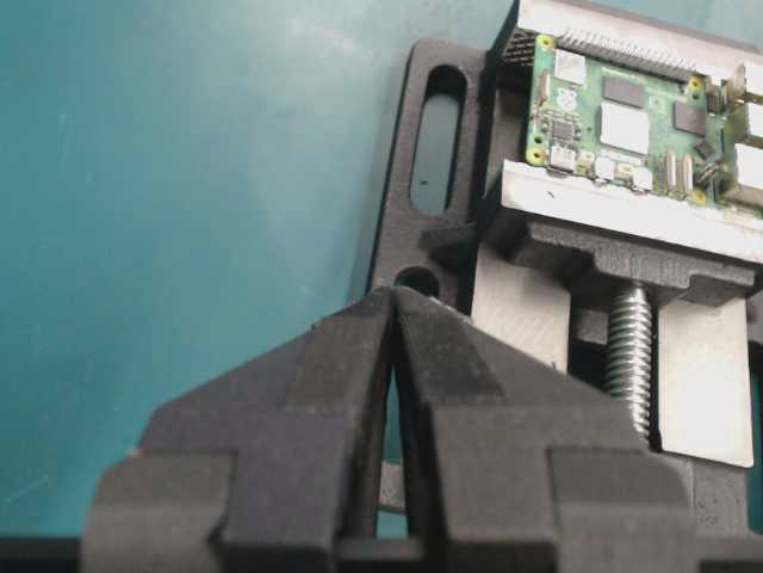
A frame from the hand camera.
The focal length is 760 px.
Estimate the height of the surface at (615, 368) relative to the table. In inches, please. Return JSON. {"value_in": 1.6}
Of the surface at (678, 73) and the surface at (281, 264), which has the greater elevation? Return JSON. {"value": "surface at (678, 73)"}
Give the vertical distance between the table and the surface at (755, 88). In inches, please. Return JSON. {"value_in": 2.8}
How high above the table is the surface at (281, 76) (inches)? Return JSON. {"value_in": 0.0}
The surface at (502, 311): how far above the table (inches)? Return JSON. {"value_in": 1.2}
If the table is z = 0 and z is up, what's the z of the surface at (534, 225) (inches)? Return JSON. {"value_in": 2.0}
